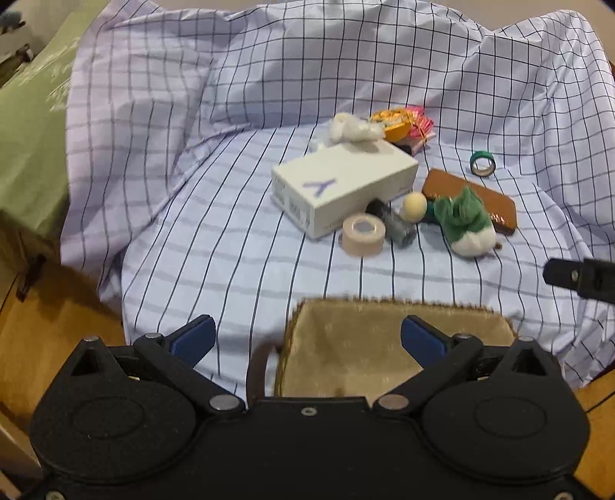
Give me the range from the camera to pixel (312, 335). 0.275 m
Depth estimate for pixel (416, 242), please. 0.338 m
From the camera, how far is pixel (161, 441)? 0.041 m
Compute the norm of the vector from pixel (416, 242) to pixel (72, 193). 0.433 m
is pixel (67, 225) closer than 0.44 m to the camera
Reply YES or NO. YES
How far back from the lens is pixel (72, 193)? 0.250 m
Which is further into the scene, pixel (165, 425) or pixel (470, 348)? pixel (470, 348)
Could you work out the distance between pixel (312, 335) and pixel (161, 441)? 0.241 m
